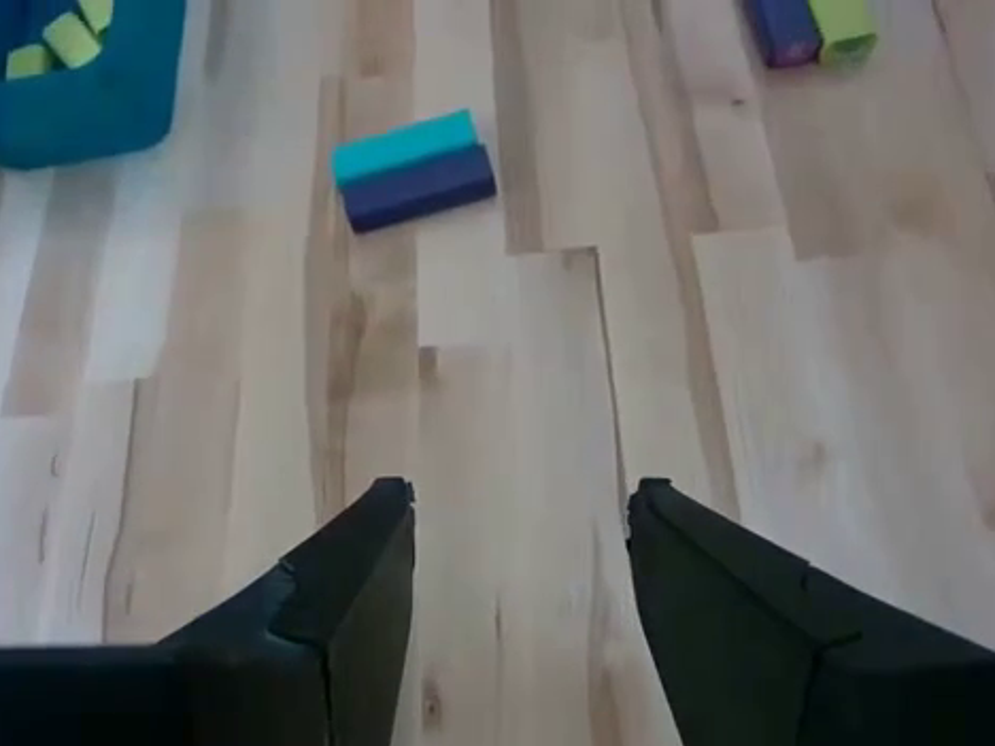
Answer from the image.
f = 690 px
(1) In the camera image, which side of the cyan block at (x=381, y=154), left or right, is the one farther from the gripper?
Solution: left
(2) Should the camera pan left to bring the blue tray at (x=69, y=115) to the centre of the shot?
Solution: yes
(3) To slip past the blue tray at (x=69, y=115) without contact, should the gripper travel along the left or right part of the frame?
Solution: right
